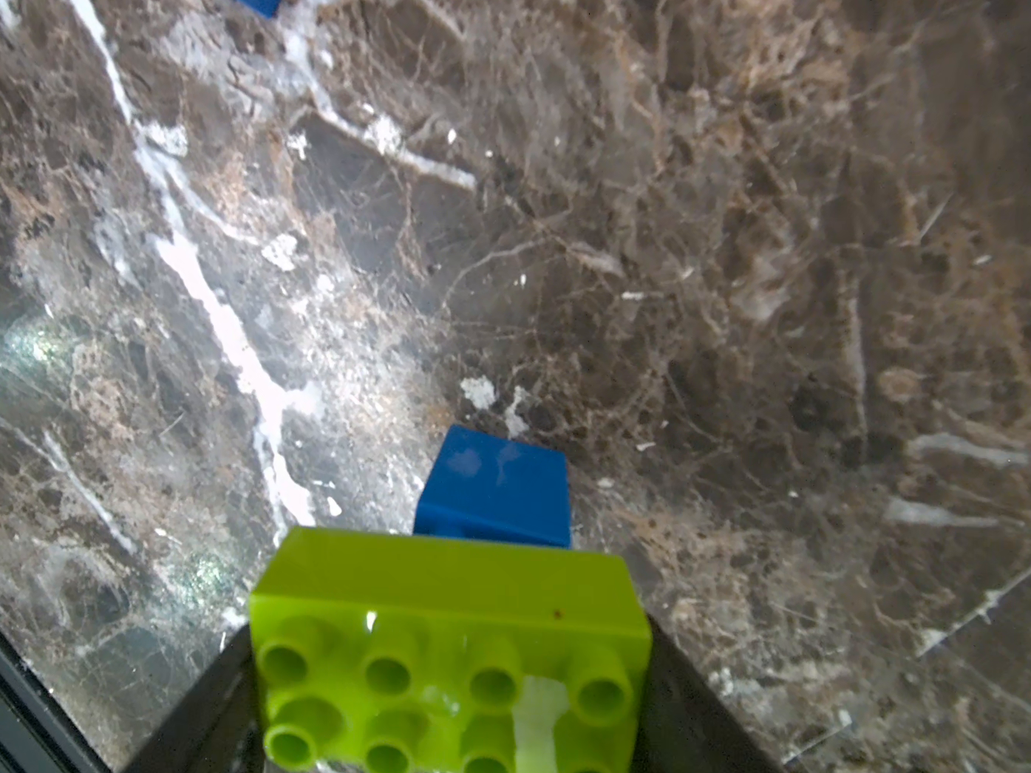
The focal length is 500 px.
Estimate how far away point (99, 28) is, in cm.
12.6
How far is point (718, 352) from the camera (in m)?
0.12
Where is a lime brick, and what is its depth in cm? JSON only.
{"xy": [455, 656], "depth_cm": 7.8}
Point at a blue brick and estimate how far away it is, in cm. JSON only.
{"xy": [494, 493], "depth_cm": 11.0}
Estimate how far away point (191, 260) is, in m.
0.14
